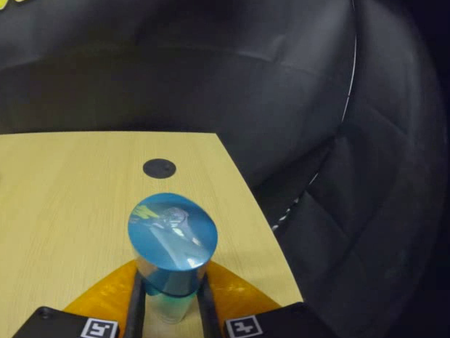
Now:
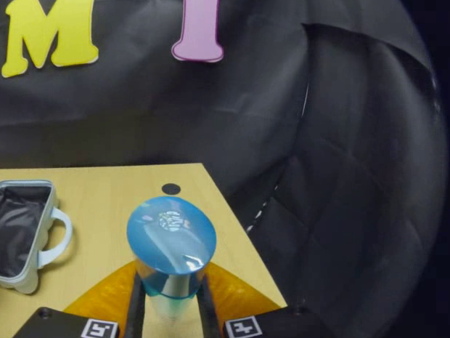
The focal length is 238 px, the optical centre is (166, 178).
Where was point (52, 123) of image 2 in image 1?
[12, 74]
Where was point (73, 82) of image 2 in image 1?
[34, 15]
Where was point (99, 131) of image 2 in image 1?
[68, 80]
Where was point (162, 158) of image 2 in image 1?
[156, 121]
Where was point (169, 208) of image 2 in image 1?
moved
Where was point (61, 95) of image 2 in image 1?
[24, 37]
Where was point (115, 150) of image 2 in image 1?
[89, 107]
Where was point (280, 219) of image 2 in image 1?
[314, 221]
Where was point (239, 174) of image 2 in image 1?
[273, 153]
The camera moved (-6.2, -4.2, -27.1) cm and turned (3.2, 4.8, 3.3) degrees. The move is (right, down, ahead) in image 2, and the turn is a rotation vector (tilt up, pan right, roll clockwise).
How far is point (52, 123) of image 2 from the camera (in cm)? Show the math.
In image 1: (12, 74)
Lens distortion: too large to triangulate
Estimated depth ≈ 69.7 cm
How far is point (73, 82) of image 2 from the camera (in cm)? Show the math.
In image 1: (34, 15)
Lens distortion: too large to triangulate
Estimated depth ≈ 63.5 cm
